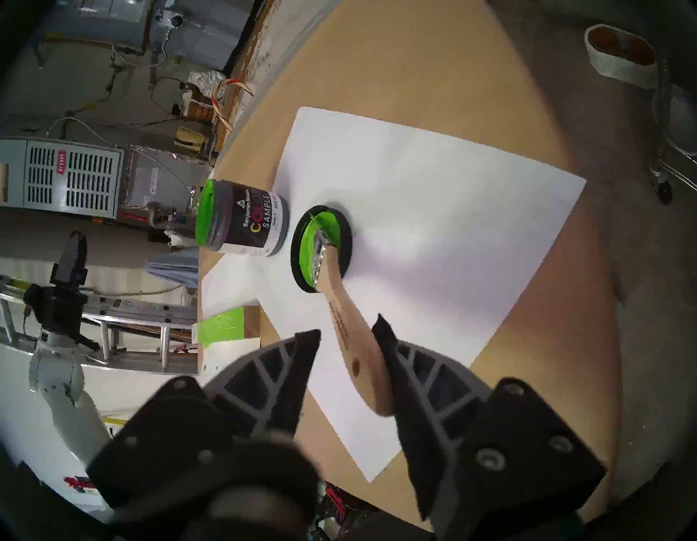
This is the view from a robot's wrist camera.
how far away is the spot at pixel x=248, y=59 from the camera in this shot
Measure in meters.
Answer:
Around 1.169 m.
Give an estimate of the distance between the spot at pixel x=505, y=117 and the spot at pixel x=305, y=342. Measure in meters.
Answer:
Estimated: 0.144 m.
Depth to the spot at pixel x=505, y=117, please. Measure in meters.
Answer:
Its depth is about 0.121 m.
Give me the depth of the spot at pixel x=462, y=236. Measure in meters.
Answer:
0.135 m.
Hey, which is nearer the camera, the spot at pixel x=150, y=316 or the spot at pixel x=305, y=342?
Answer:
The spot at pixel x=305, y=342 sits closer.
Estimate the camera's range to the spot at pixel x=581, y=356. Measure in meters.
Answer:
Depth: 0.090 m.
